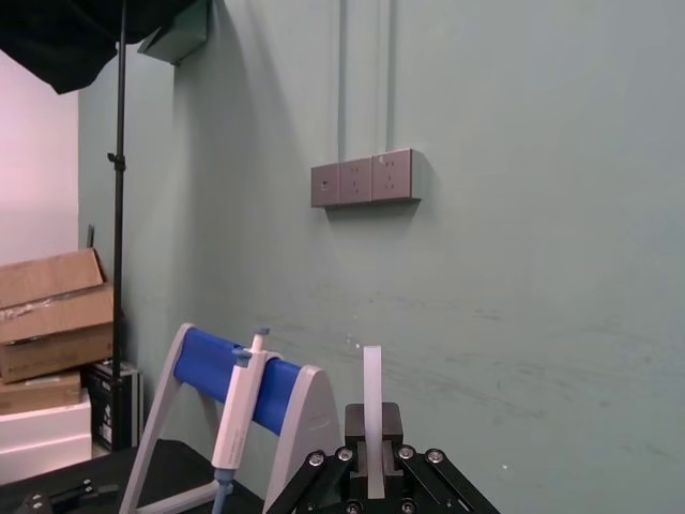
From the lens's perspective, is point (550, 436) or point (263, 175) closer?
point (550, 436)

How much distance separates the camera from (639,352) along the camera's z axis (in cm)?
53.3

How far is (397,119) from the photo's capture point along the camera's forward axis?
2.598 ft

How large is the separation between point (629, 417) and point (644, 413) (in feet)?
0.06

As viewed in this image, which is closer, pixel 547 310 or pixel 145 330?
pixel 547 310

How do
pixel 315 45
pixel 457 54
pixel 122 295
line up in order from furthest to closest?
pixel 122 295 > pixel 315 45 > pixel 457 54

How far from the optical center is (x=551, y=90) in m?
0.60

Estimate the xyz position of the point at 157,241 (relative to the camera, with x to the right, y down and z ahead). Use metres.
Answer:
(-0.692, -0.082, 1.539)

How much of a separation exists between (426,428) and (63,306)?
1461 millimetres

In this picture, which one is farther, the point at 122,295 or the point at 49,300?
the point at 122,295

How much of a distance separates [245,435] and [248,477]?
812 mm

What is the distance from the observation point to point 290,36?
1010mm

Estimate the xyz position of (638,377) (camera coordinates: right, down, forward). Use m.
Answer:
(0.372, 0.145, 0.533)

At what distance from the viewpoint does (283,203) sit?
1.03 m

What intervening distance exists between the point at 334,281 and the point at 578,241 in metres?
0.48

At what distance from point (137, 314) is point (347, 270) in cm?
117.4

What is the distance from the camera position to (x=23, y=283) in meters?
1.53

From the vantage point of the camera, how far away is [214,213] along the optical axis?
49.62 inches

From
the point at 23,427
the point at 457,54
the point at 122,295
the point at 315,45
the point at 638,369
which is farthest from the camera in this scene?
the point at 122,295

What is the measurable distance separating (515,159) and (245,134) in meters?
0.76

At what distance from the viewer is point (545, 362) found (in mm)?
611

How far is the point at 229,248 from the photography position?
1198 mm

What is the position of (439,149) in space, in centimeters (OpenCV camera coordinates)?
(16.1, -19.9, 73.1)
